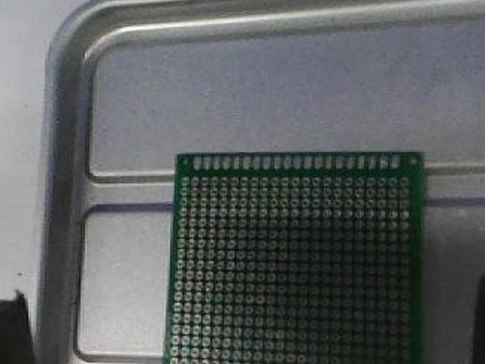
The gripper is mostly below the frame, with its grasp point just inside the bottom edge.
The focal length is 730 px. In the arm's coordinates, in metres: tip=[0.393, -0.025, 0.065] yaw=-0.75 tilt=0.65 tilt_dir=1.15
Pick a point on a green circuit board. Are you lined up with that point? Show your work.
Green circuit board: at (291, 327)
Where the gripper would land, going straight down: (316, 342)
Gap right in the image ~ -0.006 m
Gap up in the image ~ 0.003 m
Image right, in the arm's axes = (cos(yaw), sin(yaw)) = (cos(-0.75), sin(-0.75)) = (0.732, -0.682)
Image up, in the arm's axes = (-sin(yaw), cos(yaw)) = (0.682, 0.732)
Move = gap right * image right + gap up * image up = -0.006 * (0.732, -0.682) + 0.003 * (0.682, 0.732) = (-0.002, 0.006) m
New position = tip + move = (0.393, -0.025) + (-0.002, 0.006) = (0.391, -0.019) m
Distance to move = sqrt((-0.002)**2 + 0.006**2) = 0.006 m
Lined up (within 0.02 m)? 0.006 < 0.02, so yes
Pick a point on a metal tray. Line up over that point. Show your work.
Metal tray: at (66, 254)
Where the gripper would land, going straight down: (316, 342)
Gap right in the image ~ -0.064 m
Gap up in the image ~ 0.023 m
Image right, in the arm's axes = (cos(yaw), sin(yaw)) = (cos(-0.75), sin(-0.75)) = (0.732, -0.682)
Image up, in the arm's axes = (-sin(yaw), cos(yaw)) = (0.682, 0.732)
Move = gap right * image right + gap up * image up = -0.064 * (0.732, -0.682) + 0.023 * (0.682, 0.732) = (-0.031, 0.060) m
New position = tip + move = (0.393, -0.025) + (-0.031, 0.060) = (0.362, 0.035) m
Distance to move = sqrt((-0.031)**2 + 0.060**2) = 0.068 m
Lined up before moving (within 0.02 m)? 0.068 >= 0.02, so no
